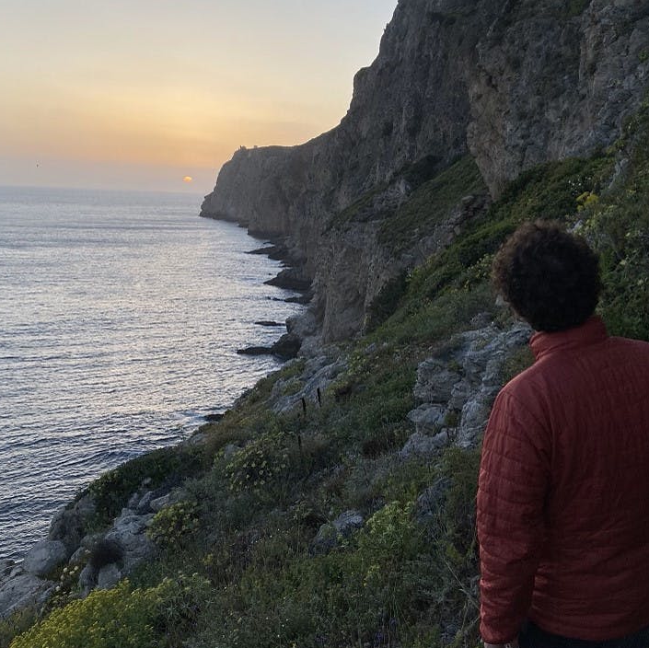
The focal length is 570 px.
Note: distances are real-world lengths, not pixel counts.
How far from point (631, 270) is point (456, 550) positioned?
12.7 ft

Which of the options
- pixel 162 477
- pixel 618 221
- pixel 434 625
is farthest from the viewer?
pixel 162 477

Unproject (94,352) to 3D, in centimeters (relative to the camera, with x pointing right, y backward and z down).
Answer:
(-1720, -4325, 216)

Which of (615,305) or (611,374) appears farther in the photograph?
(615,305)

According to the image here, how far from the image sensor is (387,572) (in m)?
5.12

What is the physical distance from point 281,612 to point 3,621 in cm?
773

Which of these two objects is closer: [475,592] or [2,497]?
[475,592]

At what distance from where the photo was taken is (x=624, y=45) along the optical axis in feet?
65.3

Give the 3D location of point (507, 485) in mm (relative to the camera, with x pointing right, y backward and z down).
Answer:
(756, -2348, 665)

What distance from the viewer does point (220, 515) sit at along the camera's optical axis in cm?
916

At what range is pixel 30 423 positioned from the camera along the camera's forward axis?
31.2 meters

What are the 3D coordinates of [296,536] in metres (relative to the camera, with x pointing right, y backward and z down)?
(-0.33, -6.88, 2.54)

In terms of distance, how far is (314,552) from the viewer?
6.48 m

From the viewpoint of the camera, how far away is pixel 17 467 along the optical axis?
27306 mm

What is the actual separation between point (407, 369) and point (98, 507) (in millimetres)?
7586

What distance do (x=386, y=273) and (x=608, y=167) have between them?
1835 cm

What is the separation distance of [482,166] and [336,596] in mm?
29132

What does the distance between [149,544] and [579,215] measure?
9789 millimetres

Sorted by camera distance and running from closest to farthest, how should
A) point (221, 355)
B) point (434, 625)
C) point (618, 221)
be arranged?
1. point (434, 625)
2. point (618, 221)
3. point (221, 355)

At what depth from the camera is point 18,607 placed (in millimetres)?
10814

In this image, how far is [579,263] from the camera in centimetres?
243

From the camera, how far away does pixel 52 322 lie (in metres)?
50.5

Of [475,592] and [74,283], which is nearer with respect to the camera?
[475,592]
